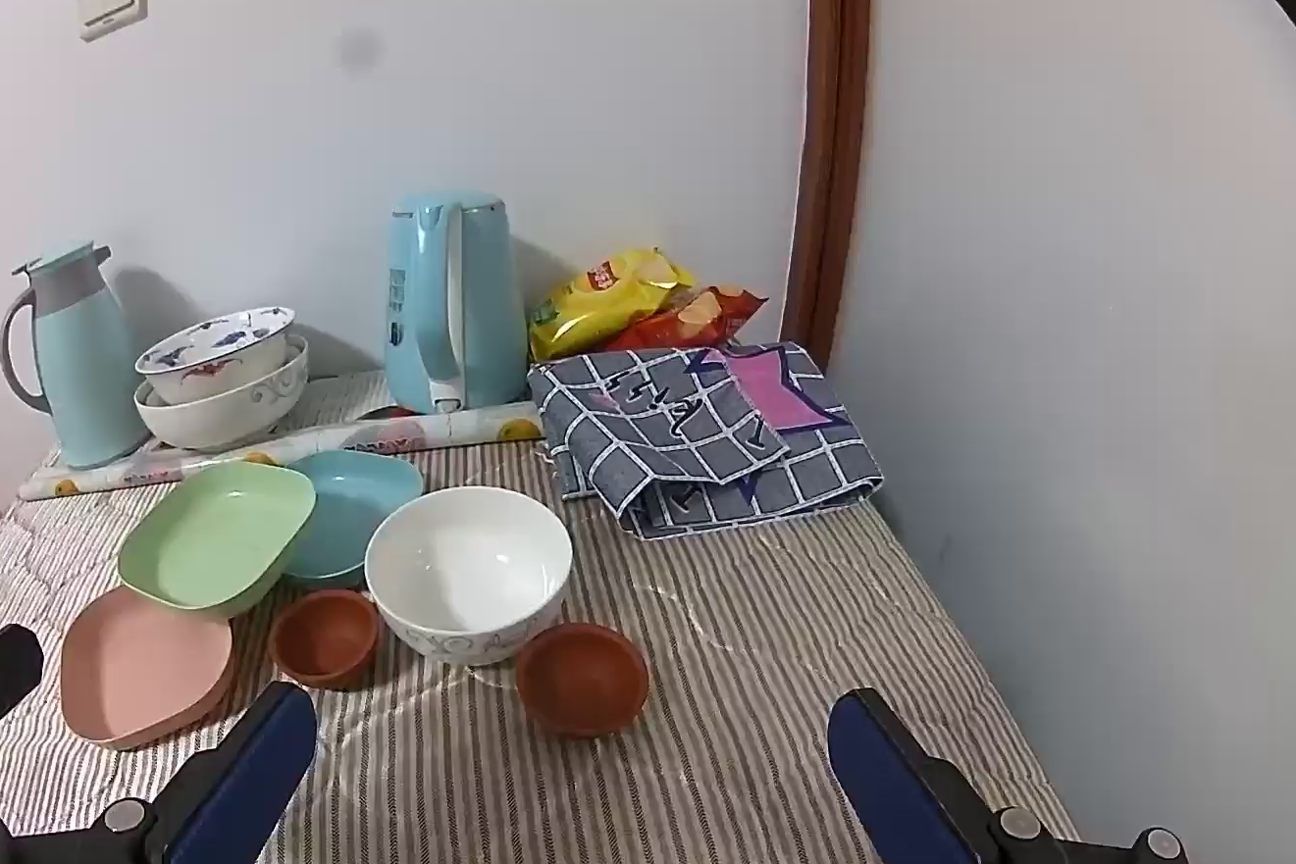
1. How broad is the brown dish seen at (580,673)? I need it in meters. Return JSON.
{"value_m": 0.071}
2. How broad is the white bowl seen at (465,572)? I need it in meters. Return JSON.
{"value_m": 0.119}
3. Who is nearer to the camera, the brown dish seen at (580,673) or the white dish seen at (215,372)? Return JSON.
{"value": "brown dish"}
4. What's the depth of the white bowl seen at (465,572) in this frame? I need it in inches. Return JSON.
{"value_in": 15.3}
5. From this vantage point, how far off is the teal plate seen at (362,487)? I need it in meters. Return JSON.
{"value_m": 0.477}
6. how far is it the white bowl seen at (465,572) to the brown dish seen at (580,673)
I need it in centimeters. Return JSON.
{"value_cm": 10.6}
